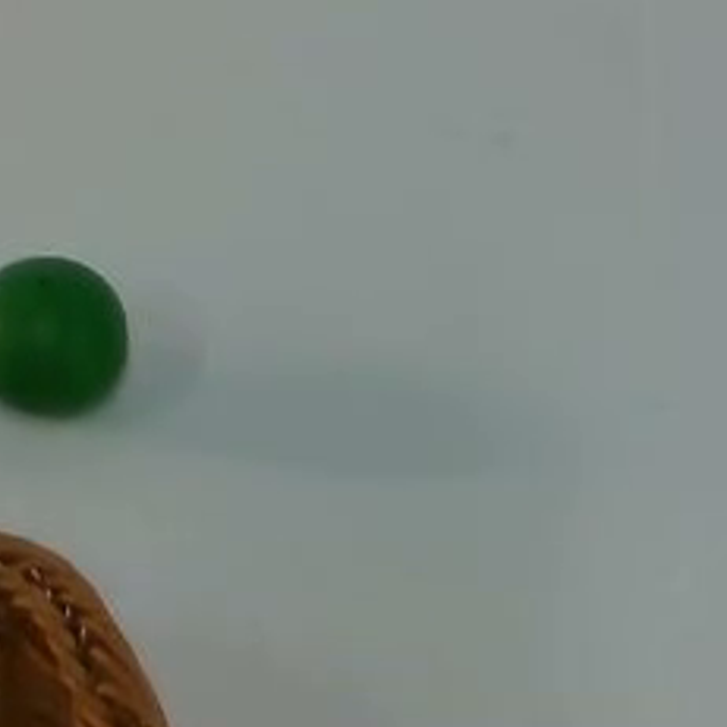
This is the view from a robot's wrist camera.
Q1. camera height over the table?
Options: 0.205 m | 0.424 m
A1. 0.424 m

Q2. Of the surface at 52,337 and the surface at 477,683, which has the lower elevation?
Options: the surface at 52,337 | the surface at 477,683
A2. the surface at 477,683

